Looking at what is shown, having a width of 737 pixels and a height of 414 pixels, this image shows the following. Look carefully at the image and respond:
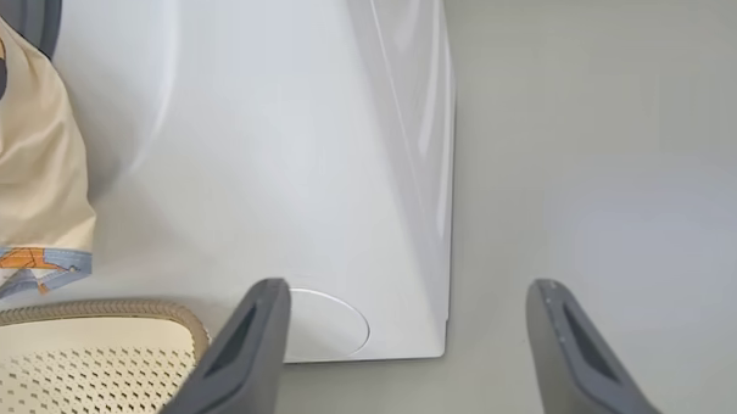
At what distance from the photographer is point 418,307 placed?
1.514 ft

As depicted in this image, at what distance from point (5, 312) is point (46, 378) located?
80 mm

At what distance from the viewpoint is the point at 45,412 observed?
22.11 inches

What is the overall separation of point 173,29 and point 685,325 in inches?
17.84

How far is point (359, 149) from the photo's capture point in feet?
1.140

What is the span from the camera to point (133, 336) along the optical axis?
49.5 cm

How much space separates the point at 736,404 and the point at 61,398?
1.885 feet

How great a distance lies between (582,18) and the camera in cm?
84.5

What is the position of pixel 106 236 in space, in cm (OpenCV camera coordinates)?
(-18.5, 2.1, 42.9)

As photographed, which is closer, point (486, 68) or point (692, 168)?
point (692, 168)

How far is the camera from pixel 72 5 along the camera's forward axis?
1.042ft

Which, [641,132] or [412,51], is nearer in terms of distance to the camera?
[412,51]

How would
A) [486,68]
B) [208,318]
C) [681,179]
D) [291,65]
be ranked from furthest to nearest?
[486,68] > [681,179] > [208,318] > [291,65]

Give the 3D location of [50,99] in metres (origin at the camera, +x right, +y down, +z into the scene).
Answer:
(-0.181, -0.061, 0.343)

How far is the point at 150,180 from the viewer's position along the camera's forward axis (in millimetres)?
383

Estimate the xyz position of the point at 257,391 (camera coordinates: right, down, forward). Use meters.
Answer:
(-0.015, 0.025, 0.082)

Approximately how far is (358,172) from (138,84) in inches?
5.38

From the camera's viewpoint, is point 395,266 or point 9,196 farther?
point 395,266

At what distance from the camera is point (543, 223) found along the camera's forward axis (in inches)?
23.92

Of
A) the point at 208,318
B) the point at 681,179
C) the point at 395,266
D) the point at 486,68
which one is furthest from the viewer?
the point at 486,68

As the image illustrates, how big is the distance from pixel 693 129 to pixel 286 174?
0.501m

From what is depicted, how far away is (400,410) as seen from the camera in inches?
19.84

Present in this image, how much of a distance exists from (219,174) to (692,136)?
523 mm
